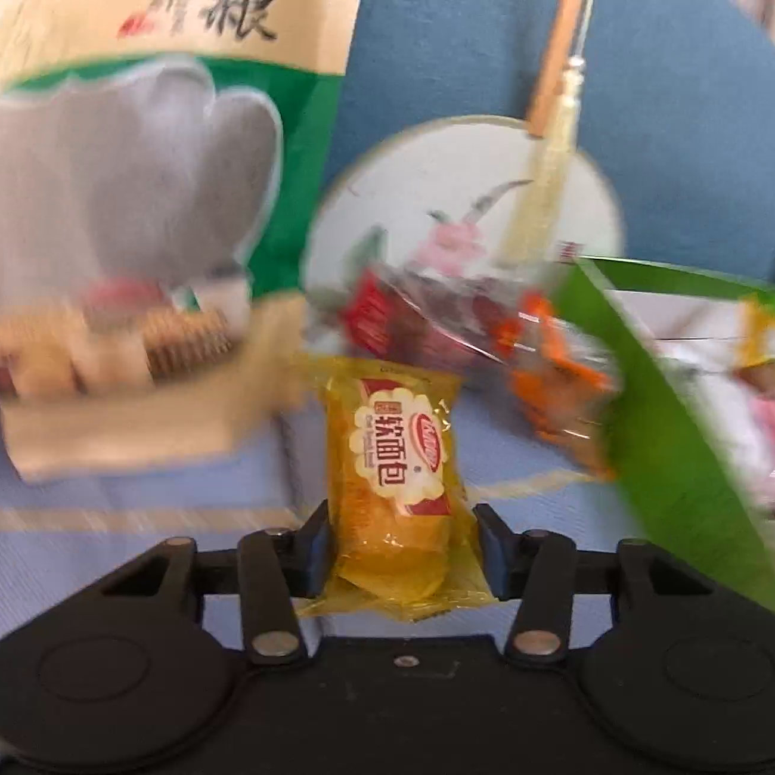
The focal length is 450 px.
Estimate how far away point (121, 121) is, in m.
0.089
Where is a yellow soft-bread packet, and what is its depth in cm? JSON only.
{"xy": [402, 520], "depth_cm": 12.5}
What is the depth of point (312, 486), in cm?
17.2
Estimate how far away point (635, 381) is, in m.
0.191
